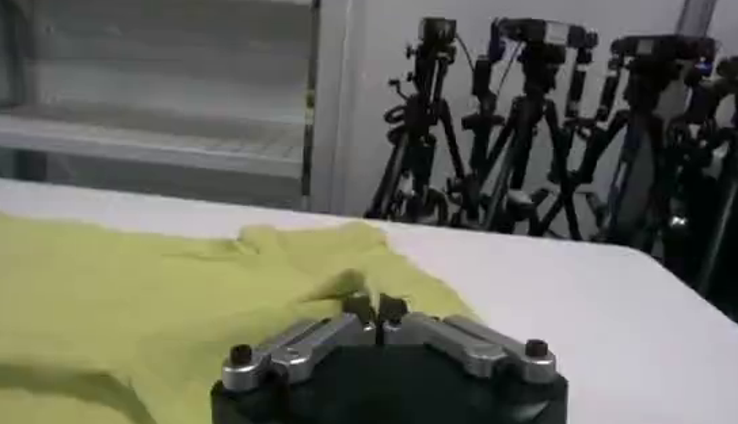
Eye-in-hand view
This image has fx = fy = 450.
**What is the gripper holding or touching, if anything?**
Its fingertips are at the yellow-green cloth and seem to be touching or pinching it.

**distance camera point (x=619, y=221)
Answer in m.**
1.113 m.

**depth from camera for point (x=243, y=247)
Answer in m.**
0.443 m.

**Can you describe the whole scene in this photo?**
A robot gripper with metal fingers reaches over a white table where a piece of yellow-green fabric is spread out. Behind the table, several black tripods stand against a pale wall on the right, and a shelving unit is on the left.

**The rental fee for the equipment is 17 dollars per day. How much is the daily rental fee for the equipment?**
17 dollars

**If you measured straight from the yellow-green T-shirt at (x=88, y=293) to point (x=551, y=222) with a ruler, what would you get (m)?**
1.222 m.

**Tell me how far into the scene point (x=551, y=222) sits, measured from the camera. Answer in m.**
1.312 m.

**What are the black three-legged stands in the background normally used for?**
Tripods are used to hold cameras or other equipment steady.

